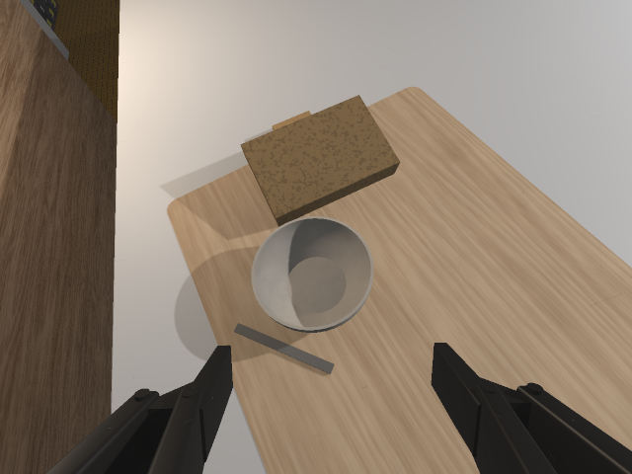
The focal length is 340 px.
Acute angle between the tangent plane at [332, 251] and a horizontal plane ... 37 deg
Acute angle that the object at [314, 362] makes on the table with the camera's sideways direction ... 23 deg
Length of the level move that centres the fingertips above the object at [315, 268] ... 10.0 cm
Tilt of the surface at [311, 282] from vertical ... 90 deg
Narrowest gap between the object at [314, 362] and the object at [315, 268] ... 1.9 cm
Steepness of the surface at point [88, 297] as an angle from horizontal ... 90 deg
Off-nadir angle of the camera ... 30 deg
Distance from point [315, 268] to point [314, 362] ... 9.0 cm
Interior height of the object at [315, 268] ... 3.8 cm
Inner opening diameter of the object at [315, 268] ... 10.3 cm
